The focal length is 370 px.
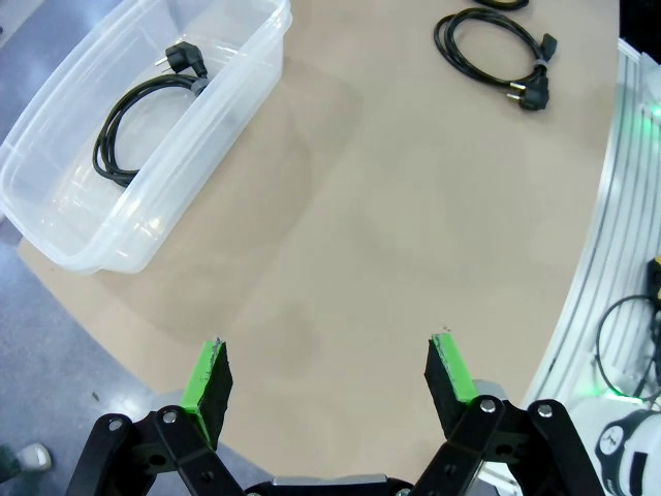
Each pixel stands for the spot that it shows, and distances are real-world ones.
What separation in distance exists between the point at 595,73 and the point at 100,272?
0.727m

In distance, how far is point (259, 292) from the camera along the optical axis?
35.0cm

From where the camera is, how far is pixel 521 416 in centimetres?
9.2

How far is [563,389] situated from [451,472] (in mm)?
523

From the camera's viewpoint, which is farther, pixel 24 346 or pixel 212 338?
pixel 24 346

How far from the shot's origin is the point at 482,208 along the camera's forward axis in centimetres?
36.9

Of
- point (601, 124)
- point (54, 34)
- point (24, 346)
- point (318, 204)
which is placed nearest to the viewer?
point (318, 204)

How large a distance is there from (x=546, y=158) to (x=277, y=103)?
32.4cm

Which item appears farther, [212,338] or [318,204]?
[318,204]

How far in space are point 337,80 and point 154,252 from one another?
0.283 meters

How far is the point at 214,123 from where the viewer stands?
314 mm

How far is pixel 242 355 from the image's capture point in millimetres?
335

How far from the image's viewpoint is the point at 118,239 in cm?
26.3

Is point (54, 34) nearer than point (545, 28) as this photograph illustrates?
No

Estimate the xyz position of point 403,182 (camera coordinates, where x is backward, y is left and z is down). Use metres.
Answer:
(-0.376, -0.077, -0.075)

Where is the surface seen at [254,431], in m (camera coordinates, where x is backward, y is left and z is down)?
(-0.318, 0.069, 0.164)

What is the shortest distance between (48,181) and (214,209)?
0.713 ft

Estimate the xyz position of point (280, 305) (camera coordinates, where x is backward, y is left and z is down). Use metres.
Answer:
(-0.347, 0.045, 0.047)

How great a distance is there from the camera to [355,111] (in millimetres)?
398

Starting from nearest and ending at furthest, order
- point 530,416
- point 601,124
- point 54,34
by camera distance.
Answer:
1. point 530,416
2. point 601,124
3. point 54,34

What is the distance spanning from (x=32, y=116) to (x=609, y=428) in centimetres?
76.6

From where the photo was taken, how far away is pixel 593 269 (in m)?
0.499

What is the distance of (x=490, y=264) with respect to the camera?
0.354 m
